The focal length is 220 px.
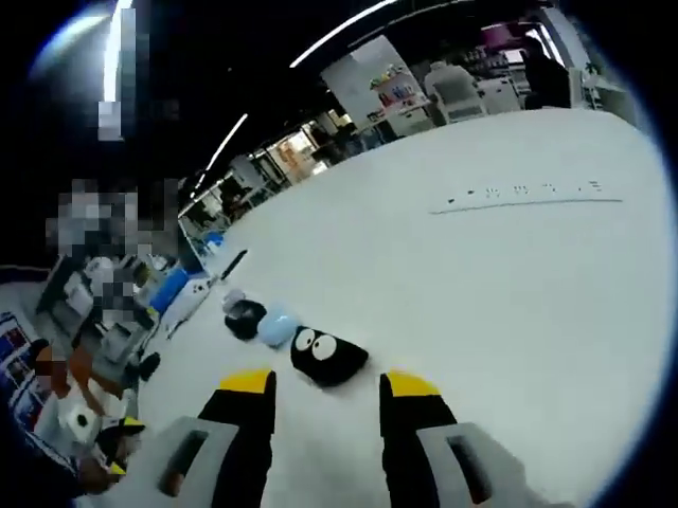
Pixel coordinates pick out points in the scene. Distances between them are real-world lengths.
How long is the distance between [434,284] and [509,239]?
0.299ft

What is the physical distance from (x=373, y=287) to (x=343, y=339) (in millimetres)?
64

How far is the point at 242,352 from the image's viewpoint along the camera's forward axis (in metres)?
0.27

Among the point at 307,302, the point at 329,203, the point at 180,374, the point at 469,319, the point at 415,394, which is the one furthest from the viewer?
the point at 329,203

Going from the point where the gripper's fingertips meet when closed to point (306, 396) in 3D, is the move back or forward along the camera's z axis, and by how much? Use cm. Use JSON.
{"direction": "forward", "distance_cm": 4.3}

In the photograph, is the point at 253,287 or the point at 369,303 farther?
the point at 253,287

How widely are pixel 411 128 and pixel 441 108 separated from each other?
529 mm

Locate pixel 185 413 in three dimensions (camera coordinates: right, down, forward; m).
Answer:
(-0.212, 0.214, 0.225)

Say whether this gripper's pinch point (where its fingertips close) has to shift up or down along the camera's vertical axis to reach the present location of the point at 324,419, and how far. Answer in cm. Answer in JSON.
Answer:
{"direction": "down", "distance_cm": 6.2}

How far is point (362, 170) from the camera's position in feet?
2.03

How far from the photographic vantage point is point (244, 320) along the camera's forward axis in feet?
0.92

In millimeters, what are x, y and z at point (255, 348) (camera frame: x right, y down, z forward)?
(-95, 103, 260)

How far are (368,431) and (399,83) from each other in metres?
3.71

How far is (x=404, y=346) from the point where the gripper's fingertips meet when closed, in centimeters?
5.6

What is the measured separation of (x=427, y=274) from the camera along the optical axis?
201 mm

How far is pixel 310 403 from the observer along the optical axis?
16.2 centimetres

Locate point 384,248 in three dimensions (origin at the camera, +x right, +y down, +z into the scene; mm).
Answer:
(66, -24, 273)

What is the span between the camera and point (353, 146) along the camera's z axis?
4.52 meters

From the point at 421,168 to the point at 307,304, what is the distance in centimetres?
35.2

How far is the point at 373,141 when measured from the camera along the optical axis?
3498 millimetres

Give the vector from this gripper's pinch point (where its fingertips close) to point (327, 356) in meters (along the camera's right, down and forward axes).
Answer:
(-0.013, 0.009, 0.027)

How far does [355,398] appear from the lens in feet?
0.48

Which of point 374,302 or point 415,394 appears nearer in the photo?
point 415,394

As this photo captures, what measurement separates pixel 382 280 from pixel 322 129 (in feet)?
19.21

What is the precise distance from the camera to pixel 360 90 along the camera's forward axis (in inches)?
133.94

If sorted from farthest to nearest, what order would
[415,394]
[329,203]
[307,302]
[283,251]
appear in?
[329,203] > [283,251] > [307,302] > [415,394]

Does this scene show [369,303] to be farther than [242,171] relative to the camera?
No
